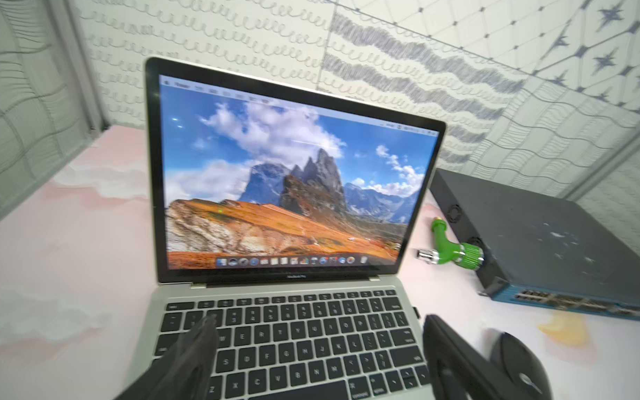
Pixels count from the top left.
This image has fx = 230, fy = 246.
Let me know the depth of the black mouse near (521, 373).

28.3 cm.

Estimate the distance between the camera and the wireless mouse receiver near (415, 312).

31.7 cm.

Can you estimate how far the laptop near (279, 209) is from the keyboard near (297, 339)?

13.1 cm.

